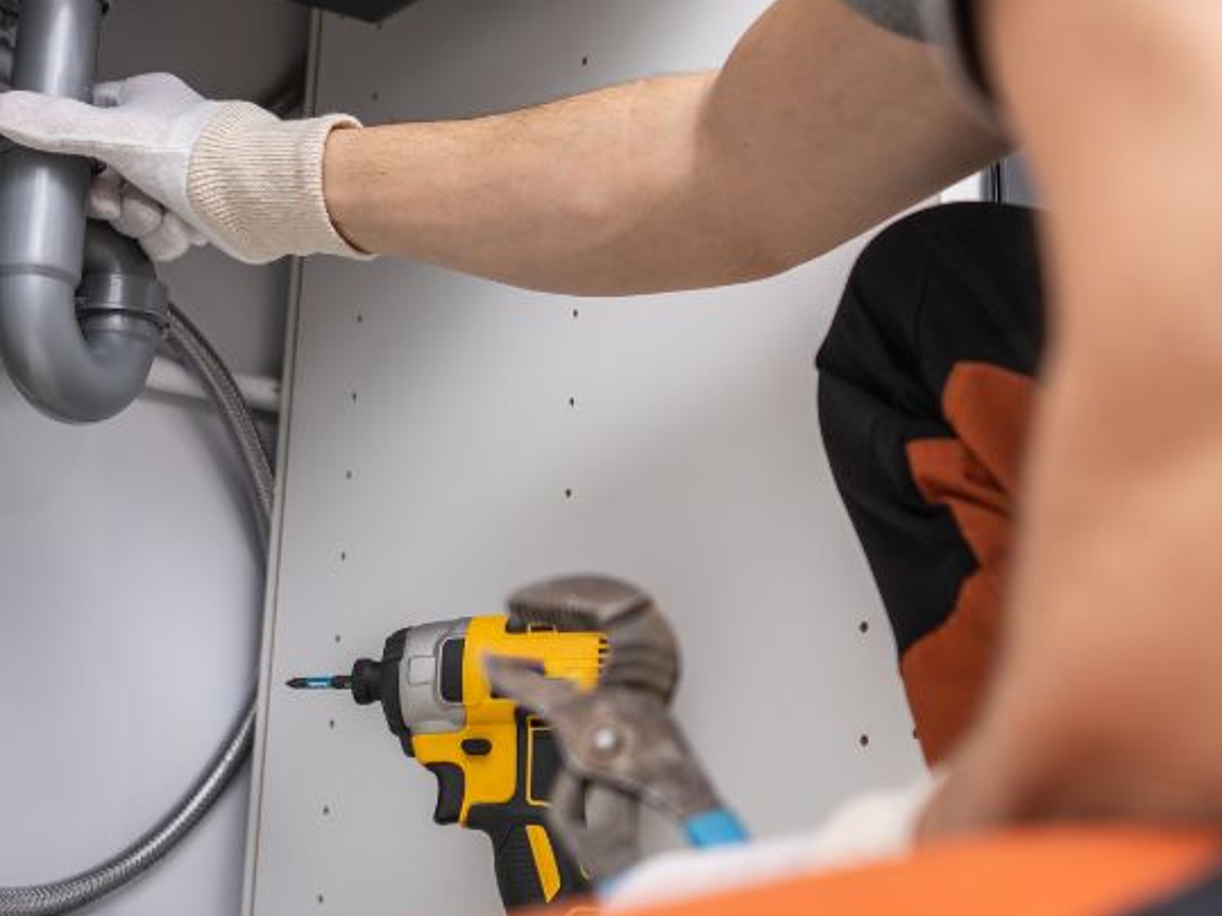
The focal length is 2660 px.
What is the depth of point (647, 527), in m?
1.164
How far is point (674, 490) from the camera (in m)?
1.156
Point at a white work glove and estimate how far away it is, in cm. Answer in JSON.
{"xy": [189, 168], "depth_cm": 114.5}
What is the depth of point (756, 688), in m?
1.092
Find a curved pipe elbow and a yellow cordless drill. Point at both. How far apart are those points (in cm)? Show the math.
Curved pipe elbow: at (66, 295), depth ≈ 115.9 cm
Yellow cordless drill: at (481, 735), depth ≈ 113.4 cm
Gap in the image plane ≈ 26.2 cm
Depth gap = 115.9 − 113.4 = 2.5 cm
Distance = √(gap in the image plane² + depth gap²) = √(26.2² + 2.5²) = 26.3 cm
